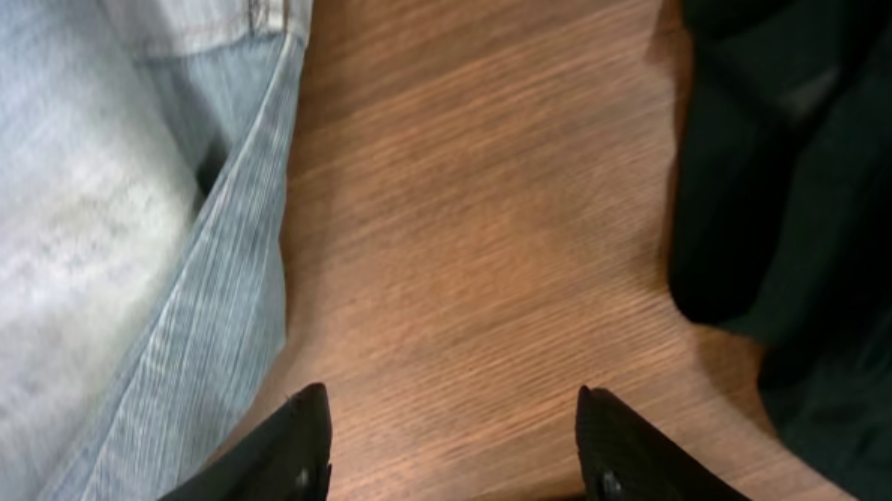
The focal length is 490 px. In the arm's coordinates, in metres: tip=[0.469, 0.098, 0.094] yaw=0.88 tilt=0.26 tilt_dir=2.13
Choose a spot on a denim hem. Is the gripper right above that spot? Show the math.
Denim hem: at (213, 261)
Going straight down, the gripper lands at: (444, 269)
Gap right in the image: about -0.081 m
Gap up in the image: about 0.010 m
Image right, in the arm's axes = (cos(yaw), sin(yaw)) = (cos(0.88), sin(0.88)) = (0.637, 0.771)
Image up, in the arm's axes = (-sin(yaw), cos(yaw)) = (-0.771, 0.637)
Move = gap right * image right + gap up * image up = -0.081 * (0.637, 0.771) + 0.010 * (-0.771, 0.637) = (-0.059, -0.056) m
New position = tip + move = (0.469, 0.098) + (-0.059, -0.056) = (0.410, 0.042) m
Distance to move = sqrt((-0.059)^2 + (-0.056)^2) = 0.081 m
Lined up (within 0.02 m)? 0.081 >= 0.02, so no
